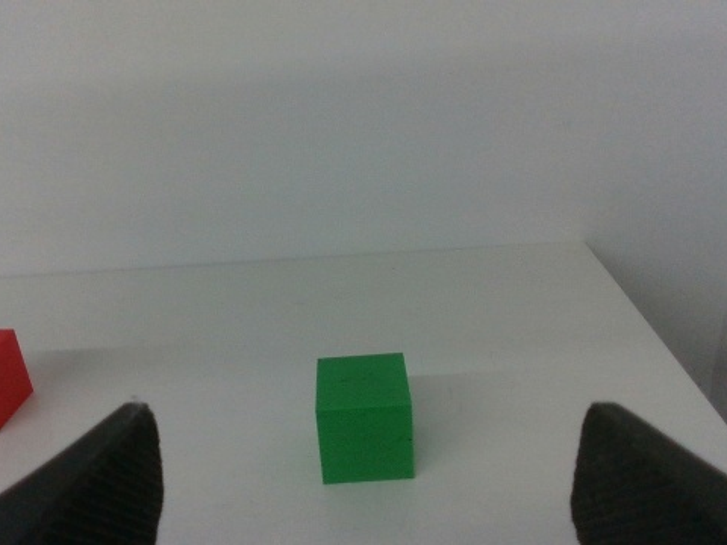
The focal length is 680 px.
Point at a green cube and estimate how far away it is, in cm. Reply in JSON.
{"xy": [364, 401], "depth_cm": 35.7}
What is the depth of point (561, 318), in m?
0.51
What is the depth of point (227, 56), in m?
0.56
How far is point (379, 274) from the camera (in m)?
0.58
